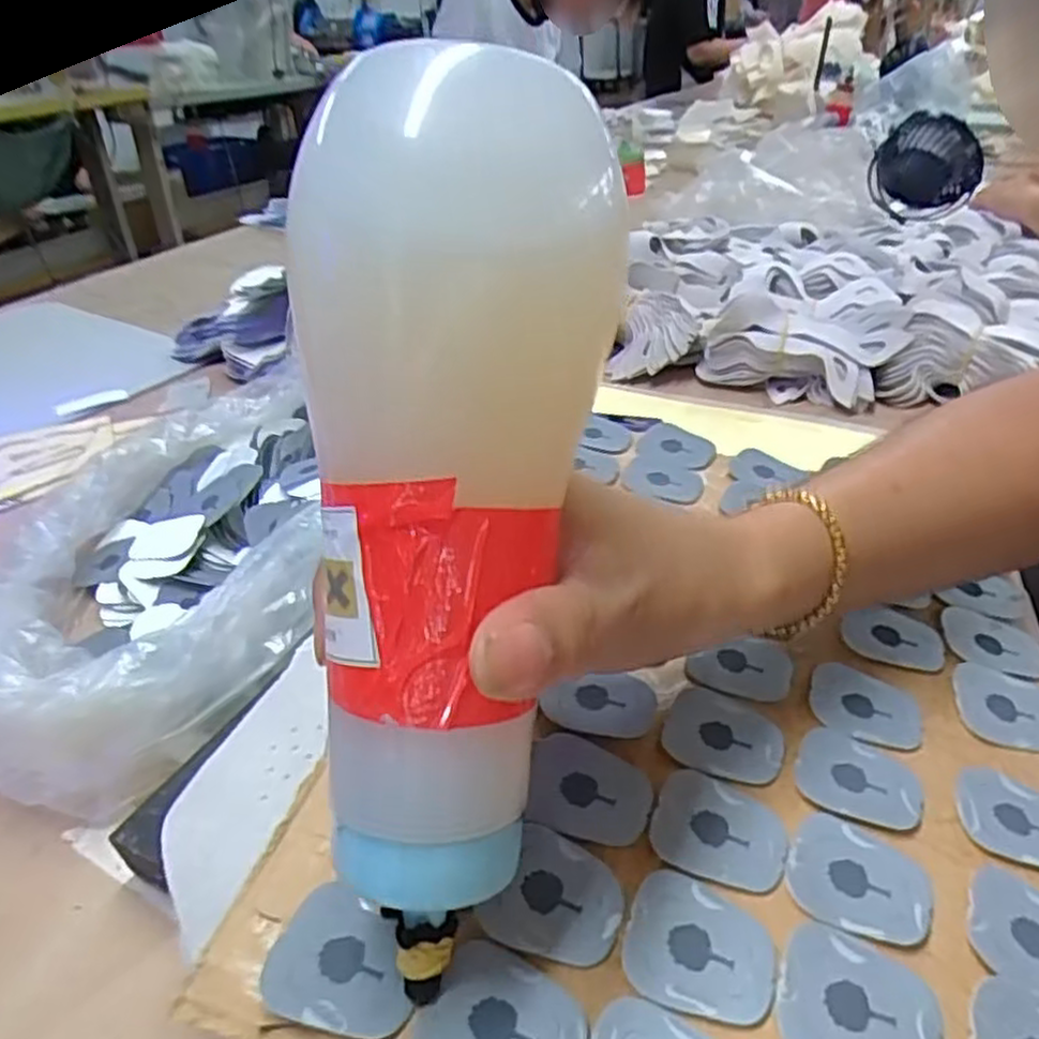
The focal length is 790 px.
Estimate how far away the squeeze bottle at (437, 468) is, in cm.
17.4
